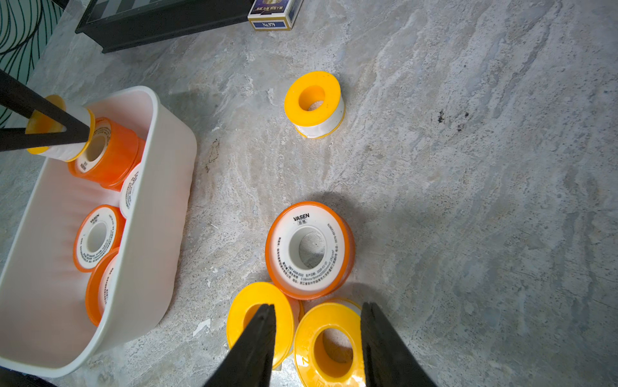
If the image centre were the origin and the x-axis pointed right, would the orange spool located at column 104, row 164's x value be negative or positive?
negative
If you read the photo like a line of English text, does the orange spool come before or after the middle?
before
